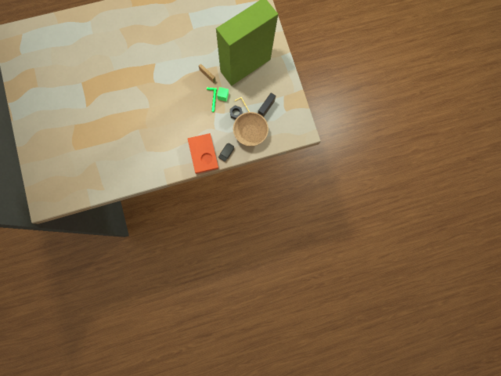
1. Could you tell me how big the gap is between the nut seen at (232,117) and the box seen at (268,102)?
Approximately 40 millimeters
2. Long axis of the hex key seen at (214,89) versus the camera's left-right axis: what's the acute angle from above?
Approximately 86°
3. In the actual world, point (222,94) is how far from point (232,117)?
Approximately 65 millimeters
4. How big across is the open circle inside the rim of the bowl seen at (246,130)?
Approximately 86 millimeters
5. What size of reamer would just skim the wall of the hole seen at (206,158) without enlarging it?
Approximately 31 millimeters
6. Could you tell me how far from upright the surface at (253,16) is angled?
Approximately 90°
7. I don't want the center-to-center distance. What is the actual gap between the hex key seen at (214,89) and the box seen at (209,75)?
Approximately 14 millimeters
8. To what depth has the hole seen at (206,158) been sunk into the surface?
Approximately 8 millimeters
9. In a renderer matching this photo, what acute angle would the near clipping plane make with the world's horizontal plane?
Approximately 10°
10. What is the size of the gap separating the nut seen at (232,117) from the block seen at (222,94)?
Approximately 28 millimeters
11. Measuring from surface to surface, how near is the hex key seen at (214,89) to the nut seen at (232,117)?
Approximately 40 millimeters
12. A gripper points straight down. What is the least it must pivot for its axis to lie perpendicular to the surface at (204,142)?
Approximately 0°
